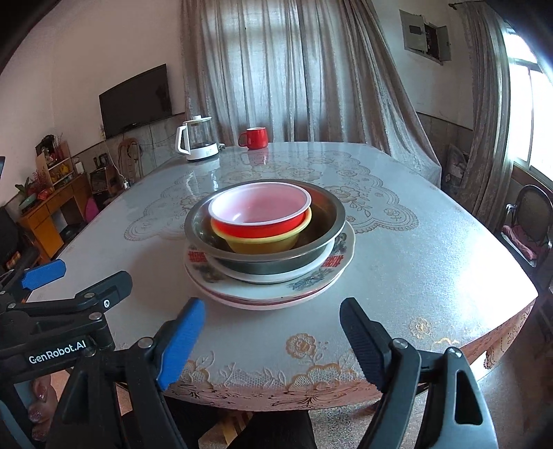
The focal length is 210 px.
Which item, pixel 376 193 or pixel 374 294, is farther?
pixel 376 193

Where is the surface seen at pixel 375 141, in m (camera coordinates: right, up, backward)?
(0.905, 0.876, -1.550)

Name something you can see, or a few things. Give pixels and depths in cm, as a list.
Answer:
- table (415, 249): 26.1 cm

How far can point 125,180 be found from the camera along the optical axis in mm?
1941

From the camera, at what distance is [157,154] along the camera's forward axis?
1976mm

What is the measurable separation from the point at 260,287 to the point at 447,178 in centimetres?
280.3

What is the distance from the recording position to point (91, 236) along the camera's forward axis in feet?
1.181

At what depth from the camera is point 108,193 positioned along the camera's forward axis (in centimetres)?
197.1

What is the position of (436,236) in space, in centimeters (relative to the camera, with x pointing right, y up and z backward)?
(27.8, 0.9, -28.1)

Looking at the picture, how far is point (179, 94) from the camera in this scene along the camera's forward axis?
1.587 m

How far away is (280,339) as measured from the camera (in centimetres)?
17.8

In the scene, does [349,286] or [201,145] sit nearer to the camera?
[349,286]

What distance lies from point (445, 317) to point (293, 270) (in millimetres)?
182

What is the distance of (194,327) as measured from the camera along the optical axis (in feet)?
0.317

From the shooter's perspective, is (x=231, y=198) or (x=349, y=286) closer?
(x=349, y=286)

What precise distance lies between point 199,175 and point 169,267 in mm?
404

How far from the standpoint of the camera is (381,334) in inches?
3.07

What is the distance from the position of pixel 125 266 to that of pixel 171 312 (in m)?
0.137
